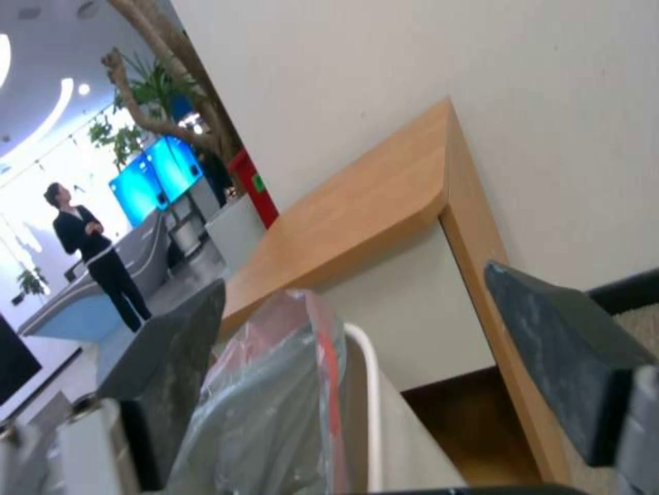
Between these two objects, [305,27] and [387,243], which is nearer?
[387,243]

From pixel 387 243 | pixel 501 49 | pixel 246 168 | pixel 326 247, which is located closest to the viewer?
pixel 387 243

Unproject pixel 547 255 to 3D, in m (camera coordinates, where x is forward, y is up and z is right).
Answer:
(0.678, -0.007, 0.439)

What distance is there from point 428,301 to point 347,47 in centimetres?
43.0

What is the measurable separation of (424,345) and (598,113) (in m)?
0.462

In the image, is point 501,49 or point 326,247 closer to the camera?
point 326,247

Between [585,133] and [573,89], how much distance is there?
0.064m

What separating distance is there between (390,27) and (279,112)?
0.845ft

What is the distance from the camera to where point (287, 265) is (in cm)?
45.8

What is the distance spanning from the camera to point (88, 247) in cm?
355.7

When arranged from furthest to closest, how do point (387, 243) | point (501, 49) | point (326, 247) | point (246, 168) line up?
1. point (246, 168)
2. point (501, 49)
3. point (326, 247)
4. point (387, 243)

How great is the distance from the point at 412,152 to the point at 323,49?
0.934 feet

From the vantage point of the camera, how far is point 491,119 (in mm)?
610

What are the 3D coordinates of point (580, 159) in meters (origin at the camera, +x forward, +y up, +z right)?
(0.596, 0.122, 0.446)

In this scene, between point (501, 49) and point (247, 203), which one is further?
point (247, 203)

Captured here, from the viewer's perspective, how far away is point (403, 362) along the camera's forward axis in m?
0.411

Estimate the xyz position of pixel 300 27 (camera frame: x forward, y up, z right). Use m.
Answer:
(0.641, 0.321, -0.059)

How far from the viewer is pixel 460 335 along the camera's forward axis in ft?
1.216

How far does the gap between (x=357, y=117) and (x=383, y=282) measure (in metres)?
0.380

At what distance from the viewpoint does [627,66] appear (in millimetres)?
529

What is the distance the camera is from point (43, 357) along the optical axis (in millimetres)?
4640

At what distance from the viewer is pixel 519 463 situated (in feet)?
1.644

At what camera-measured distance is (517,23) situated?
0.546 m
